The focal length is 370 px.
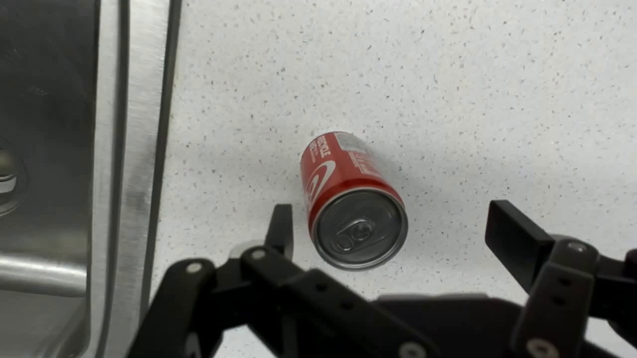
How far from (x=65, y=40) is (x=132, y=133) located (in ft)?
0.572

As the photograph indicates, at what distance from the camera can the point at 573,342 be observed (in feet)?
0.239

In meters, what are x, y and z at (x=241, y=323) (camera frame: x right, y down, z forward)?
(-0.026, 0.047, 0.119)

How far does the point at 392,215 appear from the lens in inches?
7.94

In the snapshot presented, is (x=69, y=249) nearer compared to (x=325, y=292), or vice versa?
(x=325, y=292)

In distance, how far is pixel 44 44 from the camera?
1.128 ft

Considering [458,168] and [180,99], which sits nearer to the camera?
[180,99]

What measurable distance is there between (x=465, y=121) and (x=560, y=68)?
82 mm

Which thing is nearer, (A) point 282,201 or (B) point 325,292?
(B) point 325,292

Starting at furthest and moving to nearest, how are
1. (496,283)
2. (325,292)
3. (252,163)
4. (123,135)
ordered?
(496,283), (252,163), (123,135), (325,292)

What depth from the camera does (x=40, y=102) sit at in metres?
0.365

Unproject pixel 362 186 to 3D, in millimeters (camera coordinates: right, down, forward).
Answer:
(22, 4, 190)

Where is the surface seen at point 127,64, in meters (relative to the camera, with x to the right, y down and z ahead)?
(-0.124, -0.074, 0.234)

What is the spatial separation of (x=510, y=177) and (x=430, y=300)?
0.860ft

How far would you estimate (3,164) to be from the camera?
39.5 centimetres

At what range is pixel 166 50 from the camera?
0.234 meters

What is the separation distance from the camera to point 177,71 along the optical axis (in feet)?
0.818

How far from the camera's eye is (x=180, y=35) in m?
0.241

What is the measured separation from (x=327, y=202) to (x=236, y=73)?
0.126 m

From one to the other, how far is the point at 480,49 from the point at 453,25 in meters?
0.029

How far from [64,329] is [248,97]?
0.291 metres

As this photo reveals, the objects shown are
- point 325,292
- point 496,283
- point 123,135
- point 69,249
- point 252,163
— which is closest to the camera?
point 325,292

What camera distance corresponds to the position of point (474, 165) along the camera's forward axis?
0.311 meters
